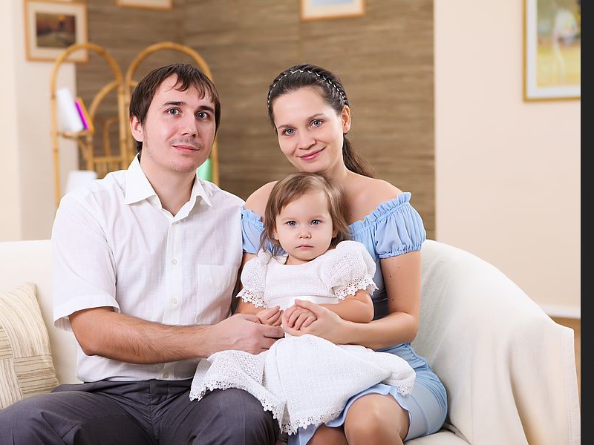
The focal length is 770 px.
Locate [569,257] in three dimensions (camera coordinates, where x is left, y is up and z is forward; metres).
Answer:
(-1.73, -0.22, 4.89)

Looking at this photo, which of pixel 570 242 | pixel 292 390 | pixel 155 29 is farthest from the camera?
pixel 155 29

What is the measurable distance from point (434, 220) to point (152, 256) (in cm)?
349

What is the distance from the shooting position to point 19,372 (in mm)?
2174

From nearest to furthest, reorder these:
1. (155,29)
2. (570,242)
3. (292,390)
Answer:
(292,390), (570,242), (155,29)

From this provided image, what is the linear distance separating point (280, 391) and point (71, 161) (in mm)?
4159

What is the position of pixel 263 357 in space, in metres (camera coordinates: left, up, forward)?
(0.08, -0.34, 1.92)

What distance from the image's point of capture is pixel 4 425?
176cm

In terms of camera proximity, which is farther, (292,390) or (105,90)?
(105,90)

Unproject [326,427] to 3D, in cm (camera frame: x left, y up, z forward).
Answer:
(-7, -49, 182)

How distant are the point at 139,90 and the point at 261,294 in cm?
70

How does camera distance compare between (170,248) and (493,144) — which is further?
(493,144)

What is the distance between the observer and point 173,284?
2.12 meters

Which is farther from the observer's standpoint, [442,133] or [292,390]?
[442,133]

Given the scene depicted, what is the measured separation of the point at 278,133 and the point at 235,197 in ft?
0.84

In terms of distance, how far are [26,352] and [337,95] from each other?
1.17m

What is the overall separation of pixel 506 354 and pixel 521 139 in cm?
337

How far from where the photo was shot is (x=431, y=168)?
5.30 metres

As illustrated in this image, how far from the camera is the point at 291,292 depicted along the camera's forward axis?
2.05 meters

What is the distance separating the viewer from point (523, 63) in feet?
16.2

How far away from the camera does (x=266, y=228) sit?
2140 millimetres

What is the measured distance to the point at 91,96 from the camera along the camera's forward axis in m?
5.66

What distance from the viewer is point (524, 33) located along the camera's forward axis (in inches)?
194
